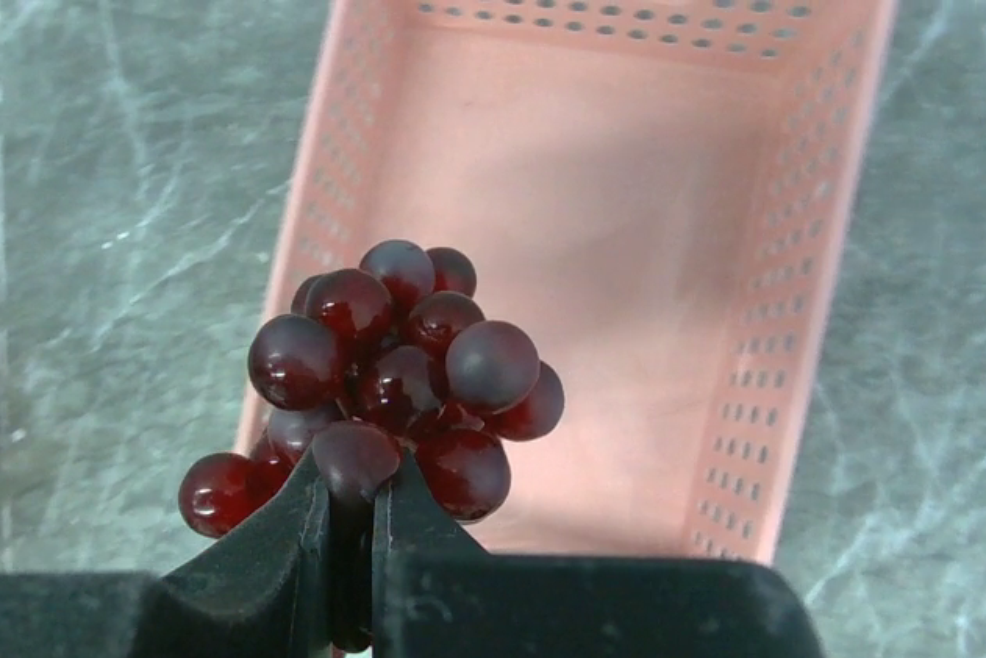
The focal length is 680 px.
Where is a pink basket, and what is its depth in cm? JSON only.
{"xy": [613, 144], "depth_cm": 33.7}
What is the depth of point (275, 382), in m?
0.142
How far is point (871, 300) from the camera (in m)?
0.319
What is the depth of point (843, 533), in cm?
31.9
